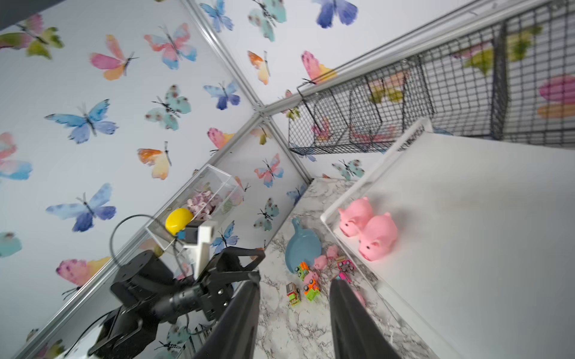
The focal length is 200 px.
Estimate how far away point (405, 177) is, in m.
0.27
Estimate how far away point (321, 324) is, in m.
0.53
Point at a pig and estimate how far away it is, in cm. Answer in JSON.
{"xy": [378, 234], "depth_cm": 20.6}
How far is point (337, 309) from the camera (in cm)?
8.1
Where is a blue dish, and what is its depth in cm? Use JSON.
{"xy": [304, 246], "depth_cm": 73.2}
